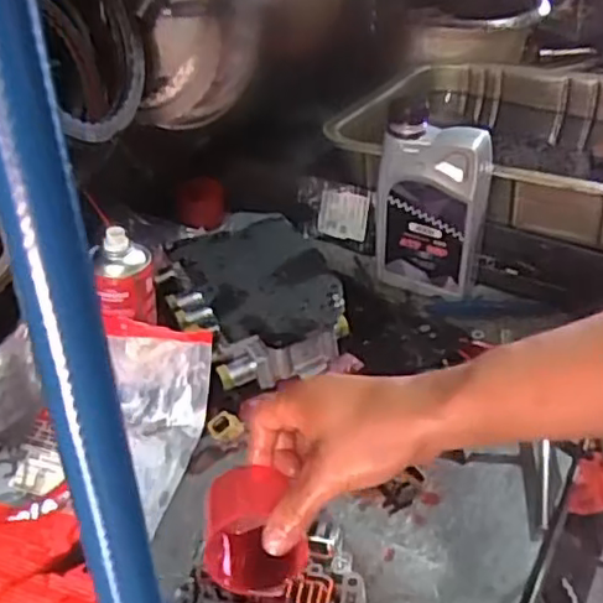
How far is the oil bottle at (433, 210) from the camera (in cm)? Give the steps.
Edge pixels: (422, 98), (393, 287)
Physical span ≈ 20.7 cm
Span in pixels = √((422 - 393)² + (287 - 98)²) = 191 px
Focal length ≈ 750 px
Depth = focal length × physical span / span in pixels = 750 × 20.7 / 191 = 81.3 cm
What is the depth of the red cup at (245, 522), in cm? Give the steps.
Edge pixels: (255, 464), (255, 595)
Physical span ≈ 8.5 cm
Span in pixels = 595 - 464 = 131 px
Depth = focal length × physical span / span in pixels = 750 × 8.5 / 131 = 48.7 cm
